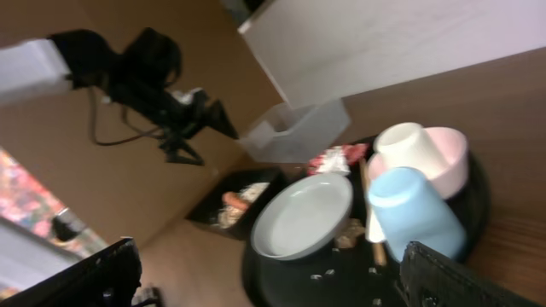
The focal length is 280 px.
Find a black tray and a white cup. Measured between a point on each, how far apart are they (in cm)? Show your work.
Black tray: at (279, 285), depth ≈ 37.7 cm
White cup: at (404, 146), depth ≈ 32.2 cm
Gap in the image plane ≈ 23.8 cm
Depth gap = 37.7 − 32.2 = 5.5 cm
Straight-line distance = √(gap in the image plane² + depth gap²) = √(23.8² + 5.5²) = 24.4 cm
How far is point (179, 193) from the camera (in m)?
0.95
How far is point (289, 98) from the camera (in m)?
1.13
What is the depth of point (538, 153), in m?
0.31
